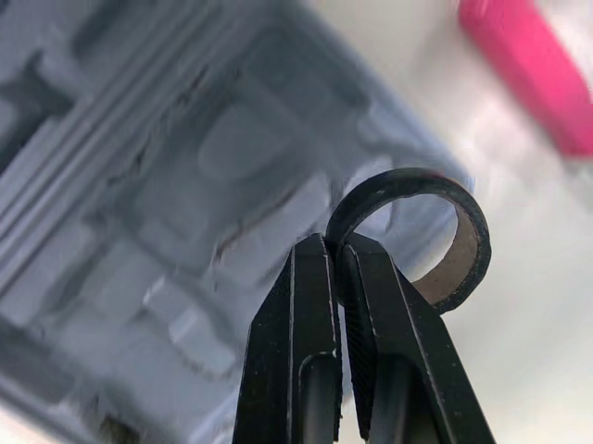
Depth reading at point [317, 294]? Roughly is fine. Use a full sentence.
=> The camera sees point [317, 294] at a depth of 7 centimetres.
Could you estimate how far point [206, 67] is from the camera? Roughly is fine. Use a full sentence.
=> In camera coordinates, point [206, 67] has a depth of 13 centimetres.
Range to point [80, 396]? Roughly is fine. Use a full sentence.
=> The camera depth at point [80, 396] is 16 centimetres.
